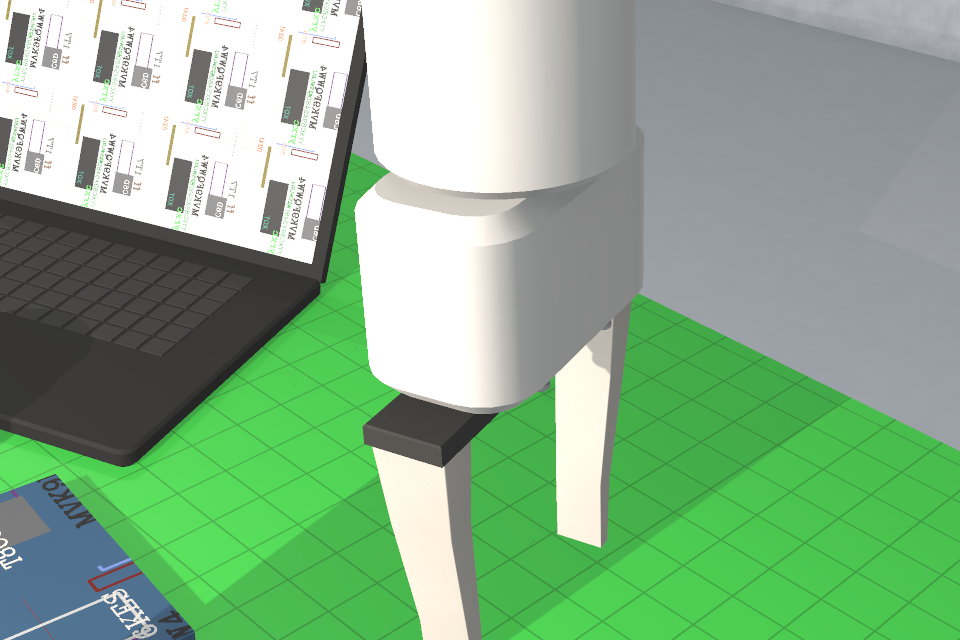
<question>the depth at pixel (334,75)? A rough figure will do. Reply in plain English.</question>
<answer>The distance between the lens and pixel (334,75) is 1026mm.</answer>
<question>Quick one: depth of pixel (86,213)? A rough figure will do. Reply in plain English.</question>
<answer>The distance from the camera to pixel (86,213) is 1099mm.</answer>
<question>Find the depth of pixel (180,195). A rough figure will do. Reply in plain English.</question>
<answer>The camera is separated from pixel (180,195) by 1071mm.</answer>
